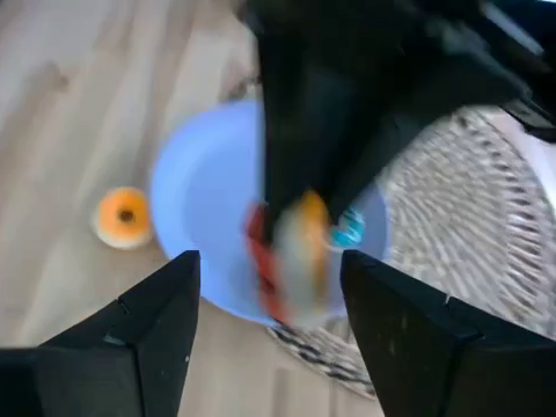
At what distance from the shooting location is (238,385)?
262mm

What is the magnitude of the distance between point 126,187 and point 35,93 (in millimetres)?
125

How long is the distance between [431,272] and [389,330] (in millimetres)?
294

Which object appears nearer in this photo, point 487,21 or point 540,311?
point 487,21

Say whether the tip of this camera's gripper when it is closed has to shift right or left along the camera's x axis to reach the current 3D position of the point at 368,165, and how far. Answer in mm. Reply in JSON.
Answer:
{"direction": "right", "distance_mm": 28}

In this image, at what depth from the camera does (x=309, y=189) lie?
0.12m

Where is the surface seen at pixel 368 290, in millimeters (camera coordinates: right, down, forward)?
(21, 19, 91)

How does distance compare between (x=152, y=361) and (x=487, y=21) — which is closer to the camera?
(x=152, y=361)

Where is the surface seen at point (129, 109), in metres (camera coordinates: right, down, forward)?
(-0.138, -0.092, 0.335)

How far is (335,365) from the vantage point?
0.939 feet

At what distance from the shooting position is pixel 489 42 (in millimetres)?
124

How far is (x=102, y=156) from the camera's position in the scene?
1.006 feet

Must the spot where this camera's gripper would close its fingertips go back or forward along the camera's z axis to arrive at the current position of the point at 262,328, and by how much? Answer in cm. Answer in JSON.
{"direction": "forward", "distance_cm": 17.5}

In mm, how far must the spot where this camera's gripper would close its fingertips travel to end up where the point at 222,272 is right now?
182

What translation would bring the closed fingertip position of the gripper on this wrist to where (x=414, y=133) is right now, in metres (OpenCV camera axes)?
(0.042, -0.042, 0.013)

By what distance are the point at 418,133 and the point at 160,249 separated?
8.64 inches

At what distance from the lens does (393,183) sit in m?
0.39

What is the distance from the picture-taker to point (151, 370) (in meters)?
0.06

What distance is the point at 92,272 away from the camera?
26.4cm

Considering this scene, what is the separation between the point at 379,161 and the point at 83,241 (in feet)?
0.77

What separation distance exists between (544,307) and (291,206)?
366 millimetres

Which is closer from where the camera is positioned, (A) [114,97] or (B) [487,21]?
(B) [487,21]

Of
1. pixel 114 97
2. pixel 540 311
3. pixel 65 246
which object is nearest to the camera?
pixel 65 246

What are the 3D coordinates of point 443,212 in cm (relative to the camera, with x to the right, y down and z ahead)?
(16.3, 0.4, 38.8)

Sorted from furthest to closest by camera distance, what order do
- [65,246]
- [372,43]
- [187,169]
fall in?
1. [187,169]
2. [65,246]
3. [372,43]

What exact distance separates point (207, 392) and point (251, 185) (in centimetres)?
16.5

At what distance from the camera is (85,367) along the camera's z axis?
4.1cm
